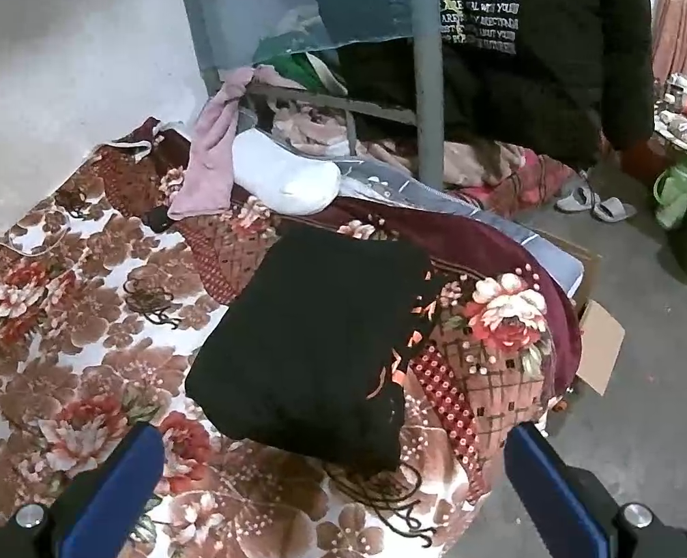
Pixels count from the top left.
1. Looking at this photo, what's the depth of the point at [310, 201]?
About 83.0cm from the camera.
2. Estimate the distance between the camera and the point at [292, 383].
Looks like 45.6cm.
3. what is distance of the point at [389, 110] to the camera
I'd say 76.9cm.
4. So how much further back is the point at [114, 170] than the point at [523, 240], then?
Estimated 38.5cm.
5. What distance separates the point at [630, 404] from the camera?
It's 102.0cm away.
